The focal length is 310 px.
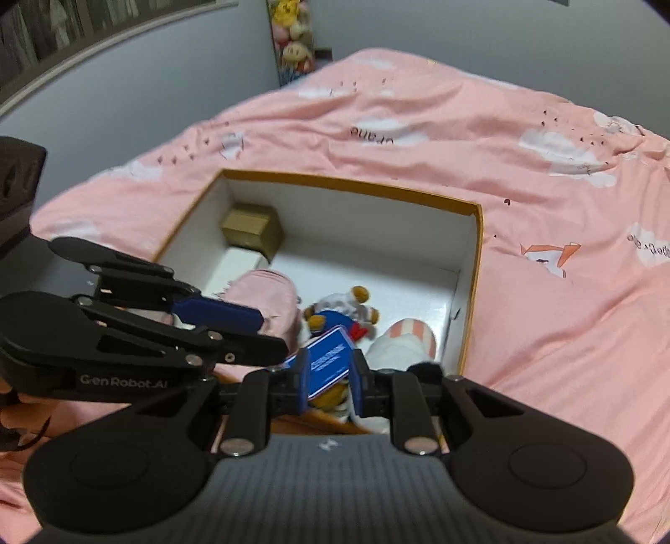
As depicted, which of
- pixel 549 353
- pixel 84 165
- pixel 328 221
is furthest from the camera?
pixel 84 165

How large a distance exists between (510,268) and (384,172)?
0.27 m

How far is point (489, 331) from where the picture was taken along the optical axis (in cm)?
27.9

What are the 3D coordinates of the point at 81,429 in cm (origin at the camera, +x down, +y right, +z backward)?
(3.4, -5.7, -4.9)

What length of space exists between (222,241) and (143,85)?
139.7cm

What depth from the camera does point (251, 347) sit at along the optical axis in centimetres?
15.1

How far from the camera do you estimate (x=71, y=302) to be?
0.334 feet

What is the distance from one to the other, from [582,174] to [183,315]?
69.7 cm

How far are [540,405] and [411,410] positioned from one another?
8.63 inches

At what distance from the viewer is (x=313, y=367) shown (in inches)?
10.13

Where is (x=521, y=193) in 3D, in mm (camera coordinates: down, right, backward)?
(-140, 303, -415)

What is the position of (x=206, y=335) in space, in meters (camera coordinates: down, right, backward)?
(0.024, -0.055, -0.133)

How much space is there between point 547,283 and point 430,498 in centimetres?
34.0

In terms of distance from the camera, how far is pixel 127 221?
0.35 metres

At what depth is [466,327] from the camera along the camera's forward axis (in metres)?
0.21

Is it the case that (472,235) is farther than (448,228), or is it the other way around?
(448,228)

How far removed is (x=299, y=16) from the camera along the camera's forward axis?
58.31 inches

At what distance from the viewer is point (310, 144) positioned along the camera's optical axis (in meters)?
0.54

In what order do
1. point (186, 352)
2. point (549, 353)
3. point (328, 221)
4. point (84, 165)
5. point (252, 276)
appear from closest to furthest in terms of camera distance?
1. point (186, 352)
2. point (549, 353)
3. point (252, 276)
4. point (328, 221)
5. point (84, 165)

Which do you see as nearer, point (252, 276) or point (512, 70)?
point (252, 276)

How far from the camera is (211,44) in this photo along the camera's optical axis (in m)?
1.31

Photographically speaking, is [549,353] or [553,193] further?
[553,193]

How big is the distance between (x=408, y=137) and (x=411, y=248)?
0.30 meters
